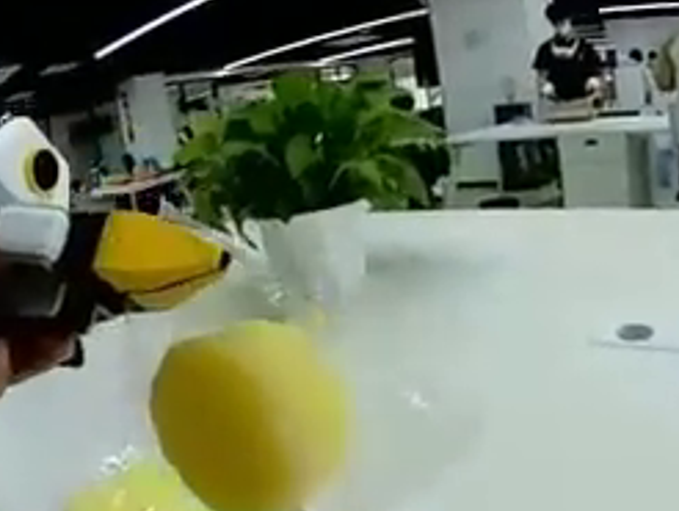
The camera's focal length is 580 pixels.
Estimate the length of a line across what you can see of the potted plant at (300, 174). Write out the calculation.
Real size ≈ 26.0 cm
Edges: (257, 226), (379, 83)
Size in the image = √((379 − 257)² + (226 − 83)²) = 188 px
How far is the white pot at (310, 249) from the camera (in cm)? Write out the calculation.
Real size ≈ 13.8 cm
Edges: (272, 270), (367, 250)
Size in the image = √((367 − 272)² + (270 − 250)²) = 97 px
Distance = focal length × real size / size in the image = 580 × 13.8 / 97 = 82.5 cm
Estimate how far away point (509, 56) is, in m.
5.37
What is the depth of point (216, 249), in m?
0.21
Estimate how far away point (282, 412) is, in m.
0.18
